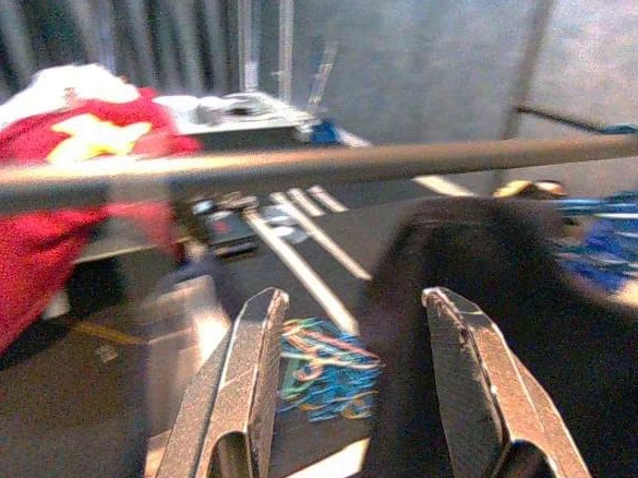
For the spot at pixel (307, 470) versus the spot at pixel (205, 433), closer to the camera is the spot at pixel (205, 433).
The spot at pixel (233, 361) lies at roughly 8.3 centimeters from the camera.
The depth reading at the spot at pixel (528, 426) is 6.8 centimeters.
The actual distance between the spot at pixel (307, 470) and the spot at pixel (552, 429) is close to 102.1 centimeters.
